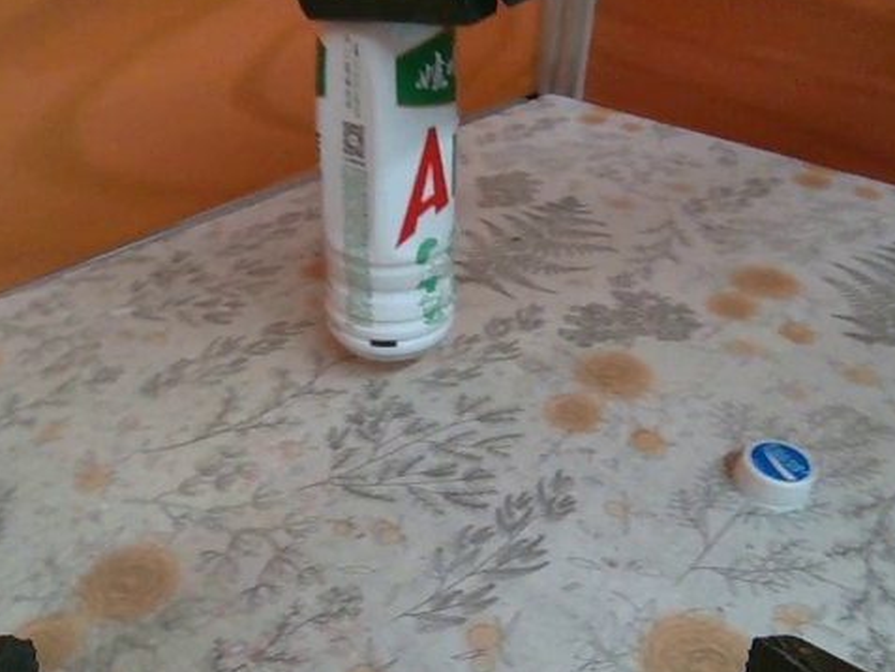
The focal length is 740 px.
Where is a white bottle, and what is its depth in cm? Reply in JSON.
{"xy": [385, 76], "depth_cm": 27.3}
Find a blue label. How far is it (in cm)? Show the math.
Position in the image: (781, 462)
Opposite edges: (753, 461), (809, 461)
Apparent size = 809 - 753 = 56 px
Physical size ≈ 2.4 cm
Depth = focal length × physical size / apparent size = 740 × 2.4 / 56 = 31.7 cm
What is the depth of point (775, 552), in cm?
29.4
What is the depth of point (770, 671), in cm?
8.7
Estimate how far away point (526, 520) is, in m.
0.312
